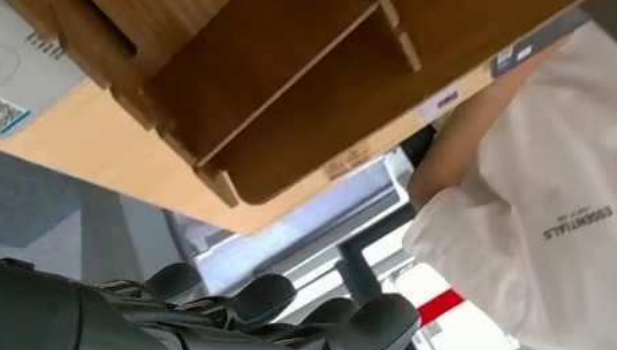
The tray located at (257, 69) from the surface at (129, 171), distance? 23.1 cm
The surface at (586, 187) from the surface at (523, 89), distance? 15.1 cm
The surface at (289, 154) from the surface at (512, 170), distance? 61.6 cm
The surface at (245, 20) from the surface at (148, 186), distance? 25.7 cm
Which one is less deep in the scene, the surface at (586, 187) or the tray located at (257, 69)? The tray located at (257, 69)
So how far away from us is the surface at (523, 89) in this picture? 79.8 cm
